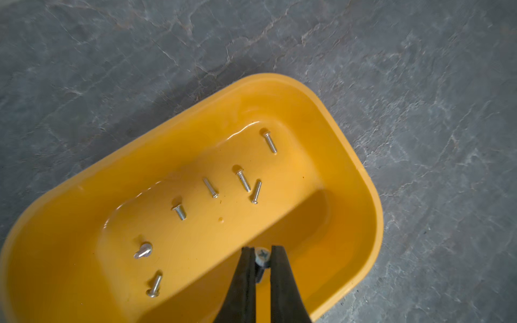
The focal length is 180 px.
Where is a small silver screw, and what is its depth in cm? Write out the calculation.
Location: (268, 133)
Edge pixels: (266, 132), (276, 153)
Size in pixels = √((276 - 266)² + (153 - 132)²) = 23 px
Actual size ≈ 2.4 cm
Depth = focal length · actual size / size in pixels = 180 · 2.4 / 23 = 18.8 cm
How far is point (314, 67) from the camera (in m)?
0.223
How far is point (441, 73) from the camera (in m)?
0.238
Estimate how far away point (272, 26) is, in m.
0.226
